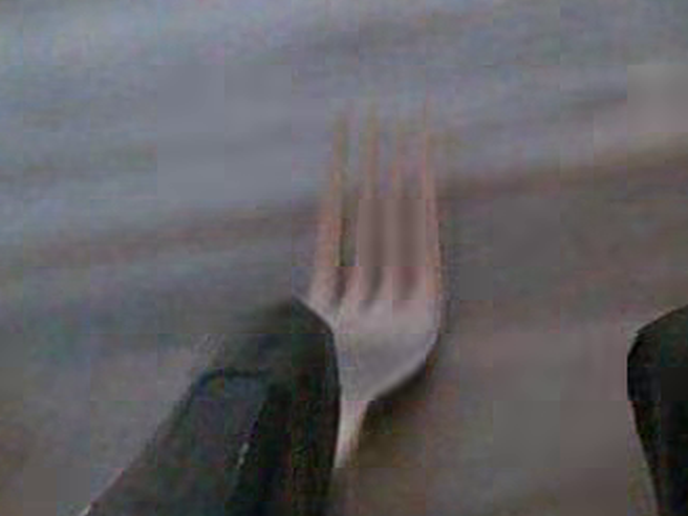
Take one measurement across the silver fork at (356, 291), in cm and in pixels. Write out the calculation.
Real span: about 2.3 cm
Endpoints: (309, 295), (440, 285)
Span in the image = sqrt((440 - 309)^2 + (295 - 285)^2) = 131 px
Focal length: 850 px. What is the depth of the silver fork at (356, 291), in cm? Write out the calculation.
Distance = focal length * real span / span in the image = 850 * 2.3 / 131 = 14.9 cm
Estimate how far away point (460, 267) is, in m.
0.147
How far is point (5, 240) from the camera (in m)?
0.169
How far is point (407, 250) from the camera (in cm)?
15.3
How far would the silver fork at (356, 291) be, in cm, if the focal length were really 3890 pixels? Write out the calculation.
Distance = focal length * real span / span in the image = 3890 * 2.3 / 131 = 68.3 cm
